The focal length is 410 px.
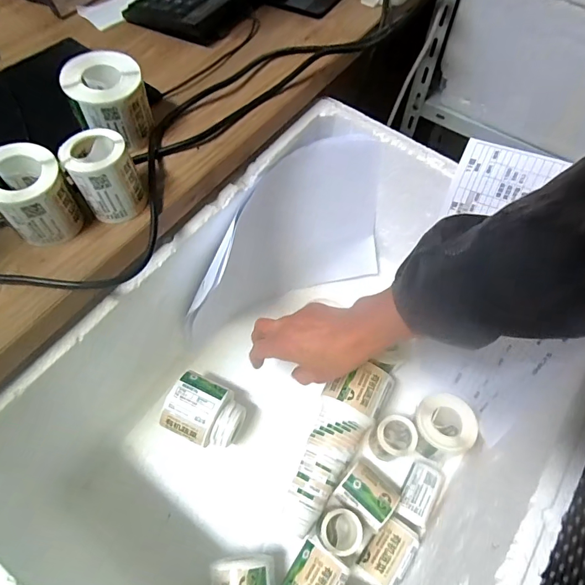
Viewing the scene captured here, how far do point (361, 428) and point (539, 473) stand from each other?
0.19 m

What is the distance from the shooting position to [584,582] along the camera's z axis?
1.037 ft

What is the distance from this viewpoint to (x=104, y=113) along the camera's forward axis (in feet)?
1.18

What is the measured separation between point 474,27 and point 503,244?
0.52 m

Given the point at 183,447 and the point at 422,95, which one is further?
the point at 422,95

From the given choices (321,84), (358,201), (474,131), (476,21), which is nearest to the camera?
(321,84)

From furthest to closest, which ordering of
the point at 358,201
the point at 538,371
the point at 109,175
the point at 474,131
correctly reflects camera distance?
the point at 474,131 → the point at 358,201 → the point at 538,371 → the point at 109,175

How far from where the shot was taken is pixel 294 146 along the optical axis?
482mm

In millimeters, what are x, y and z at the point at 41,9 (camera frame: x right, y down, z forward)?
(-326, -368, 539)

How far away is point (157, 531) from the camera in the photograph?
0.49 m

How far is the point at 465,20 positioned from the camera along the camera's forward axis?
0.63 metres

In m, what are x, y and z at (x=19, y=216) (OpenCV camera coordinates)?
(-0.202, -0.056, 0.306)

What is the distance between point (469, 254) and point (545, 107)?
0.49 metres

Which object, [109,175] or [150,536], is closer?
[109,175]

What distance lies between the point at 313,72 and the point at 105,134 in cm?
25.0

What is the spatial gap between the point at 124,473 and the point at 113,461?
2.1cm

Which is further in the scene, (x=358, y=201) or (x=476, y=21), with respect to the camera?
(x=476, y=21)

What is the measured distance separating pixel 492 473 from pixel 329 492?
0.558 feet

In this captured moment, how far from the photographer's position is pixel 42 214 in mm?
310

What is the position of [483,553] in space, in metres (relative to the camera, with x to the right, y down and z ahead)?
(0.148, 0.202, 0.321)

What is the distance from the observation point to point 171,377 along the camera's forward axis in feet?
1.77

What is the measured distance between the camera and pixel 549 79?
61.5cm

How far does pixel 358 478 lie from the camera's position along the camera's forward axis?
1.506 feet
